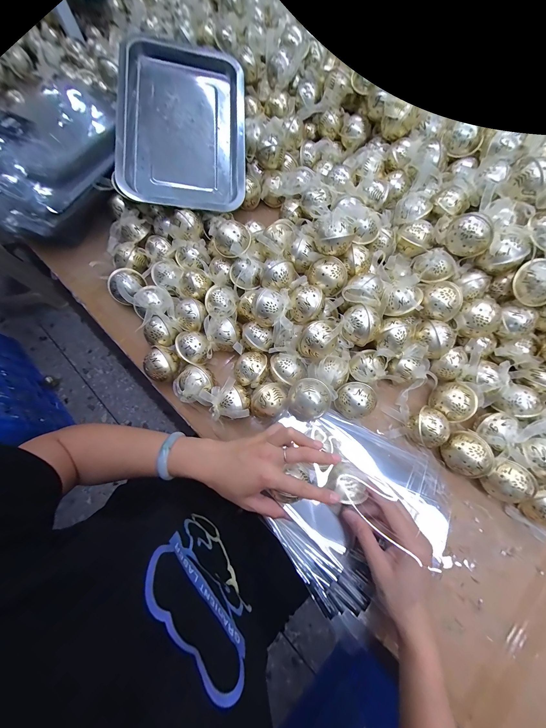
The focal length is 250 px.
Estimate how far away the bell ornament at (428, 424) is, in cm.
37.1
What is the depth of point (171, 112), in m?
0.45
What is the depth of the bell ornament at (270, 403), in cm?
38.3
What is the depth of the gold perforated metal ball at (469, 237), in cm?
36.7
